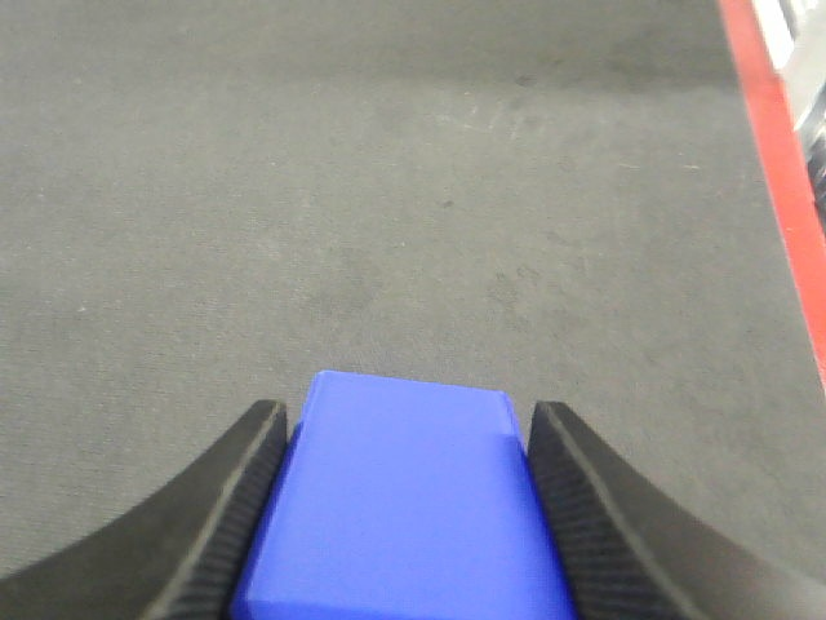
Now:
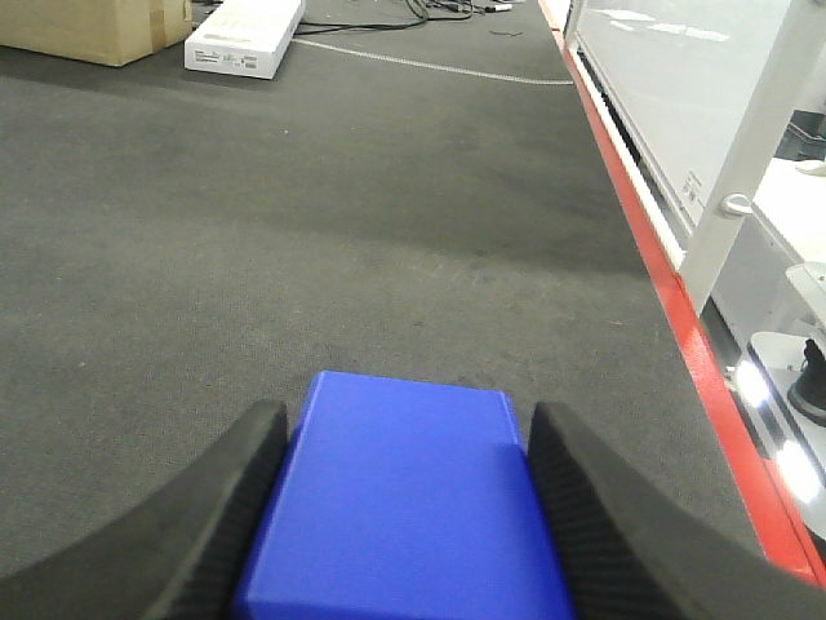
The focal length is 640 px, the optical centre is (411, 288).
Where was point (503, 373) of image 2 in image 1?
[549, 263]
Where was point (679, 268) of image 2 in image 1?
[783, 65]
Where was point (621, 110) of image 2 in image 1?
out of view
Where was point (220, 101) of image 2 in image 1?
out of view
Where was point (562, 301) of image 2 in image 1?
[624, 143]
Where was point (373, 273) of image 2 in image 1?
[392, 134]
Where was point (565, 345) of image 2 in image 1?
[626, 210]
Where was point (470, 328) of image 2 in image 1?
[509, 201]
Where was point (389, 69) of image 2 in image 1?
out of view
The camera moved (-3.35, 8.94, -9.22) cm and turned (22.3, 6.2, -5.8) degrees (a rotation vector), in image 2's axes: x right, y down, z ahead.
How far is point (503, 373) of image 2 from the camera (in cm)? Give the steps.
Same point in image 1: (549, 263)
Lens distortion: small
With the camera's turn undone = (549, 263) rotated by (-22.3, -6.2, 5.8) degrees = (473, 531)
Shift in y = 531 - 373 = 158 px
Pixels from centre = 531 - 288 = 243 px
Depth = (focal length * move down - pixels from centre * move ahead) / shift = (640 * 8.94 - 243 * (-9.22)) / 158 = (5721.6 - (-2240.46)) / 158 = 7962.06 / 158 = 50.4 cm
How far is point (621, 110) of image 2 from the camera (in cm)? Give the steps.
Same point in image 1: out of view, so can't triangulate
Depth: about 109.7 cm
